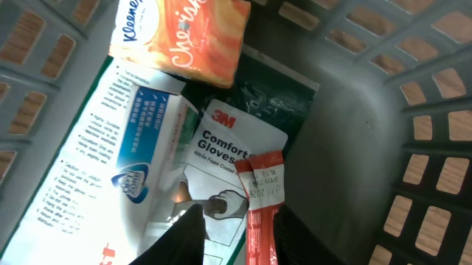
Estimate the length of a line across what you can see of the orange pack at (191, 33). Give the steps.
Actual span: about 7.3 cm
Edges: (117, 17), (241, 45)
Span in the image = sqrt((241 - 117)^2 + (45 - 17)^2) = 127 px
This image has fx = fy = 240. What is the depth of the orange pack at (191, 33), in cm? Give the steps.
Distance from the camera = focal length * actual span / span in the image = 240 * 7.3 / 127 = 13.8 cm
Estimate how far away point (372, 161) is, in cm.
18.2
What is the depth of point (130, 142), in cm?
10.3
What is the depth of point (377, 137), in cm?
18.3
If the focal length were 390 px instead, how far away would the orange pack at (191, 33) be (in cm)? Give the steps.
Distance from the camera = focal length * actual span / span in the image = 390 * 7.3 / 127 = 22.4 cm
